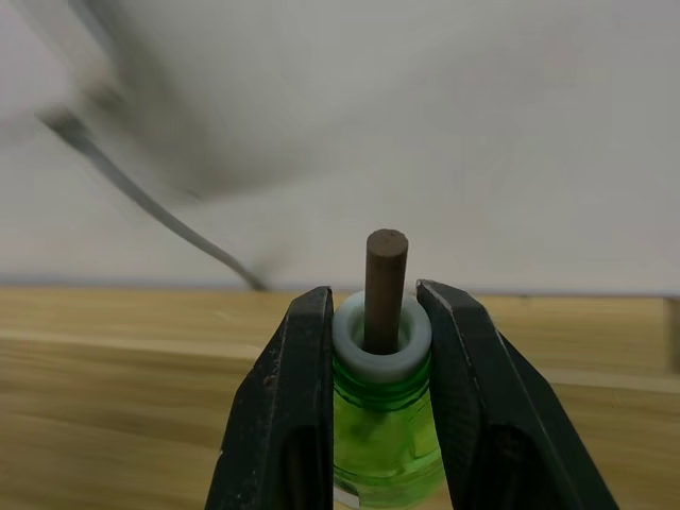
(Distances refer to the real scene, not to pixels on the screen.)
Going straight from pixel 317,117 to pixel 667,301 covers 8.1 inches.
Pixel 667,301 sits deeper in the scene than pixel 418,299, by 4.9 inches.
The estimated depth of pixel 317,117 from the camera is 7.7 inches.
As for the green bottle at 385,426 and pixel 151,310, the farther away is pixel 151,310.
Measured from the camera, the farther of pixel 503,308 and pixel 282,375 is pixel 503,308.
